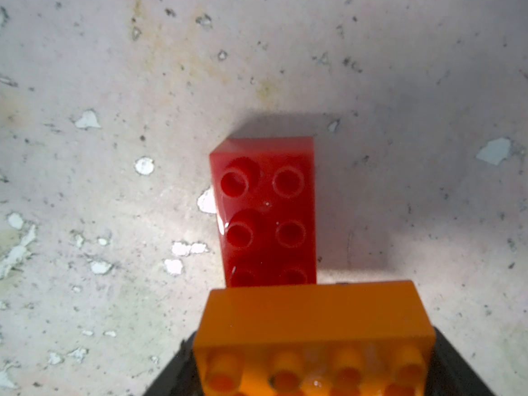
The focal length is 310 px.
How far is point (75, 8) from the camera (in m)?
0.100
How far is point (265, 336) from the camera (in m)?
0.077
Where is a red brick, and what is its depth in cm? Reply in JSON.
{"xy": [265, 209], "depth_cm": 9.5}
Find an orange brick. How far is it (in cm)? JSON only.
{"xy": [313, 327], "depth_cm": 7.9}
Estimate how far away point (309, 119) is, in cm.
11.0
